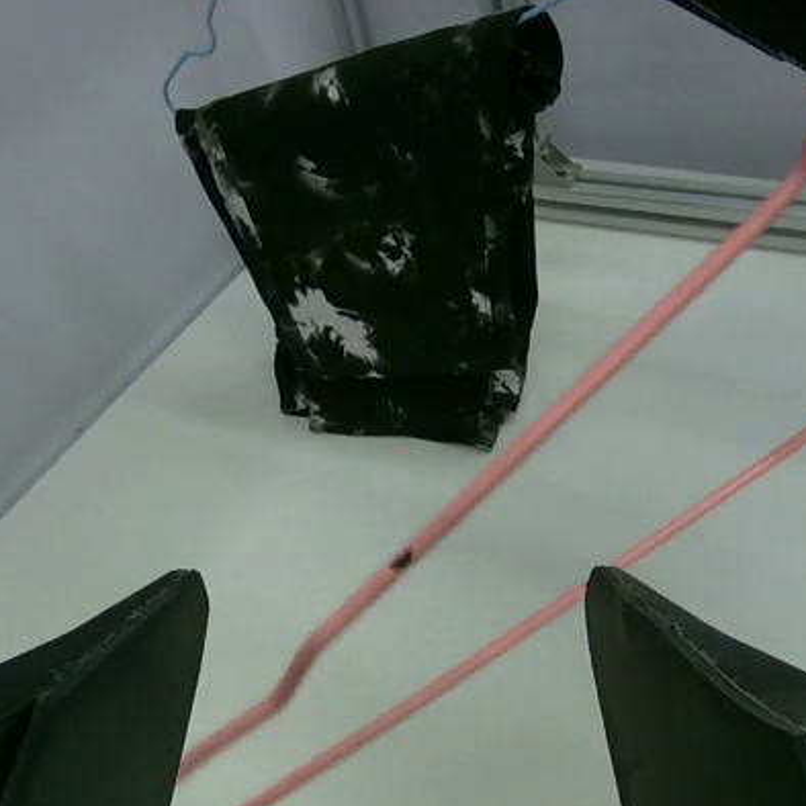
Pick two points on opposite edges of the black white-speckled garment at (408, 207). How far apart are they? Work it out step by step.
Real size ≈ 29.8 cm
Edge pixels: (359, 54), (487, 447)
Size in pixels = √((487 - 359)² + (447 - 54)²) = 413 px
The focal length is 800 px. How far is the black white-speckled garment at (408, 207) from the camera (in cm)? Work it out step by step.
Distance from the camera = focal length × real size / size in pixels = 800 × 29.8 / 413 = 57.7 cm
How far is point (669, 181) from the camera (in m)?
0.77
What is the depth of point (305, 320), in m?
0.63
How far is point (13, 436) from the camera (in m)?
0.74
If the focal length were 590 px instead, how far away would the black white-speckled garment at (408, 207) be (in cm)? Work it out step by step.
Distance from the camera = focal length × real size / size in pixels = 590 × 29.8 / 413 = 42.6 cm
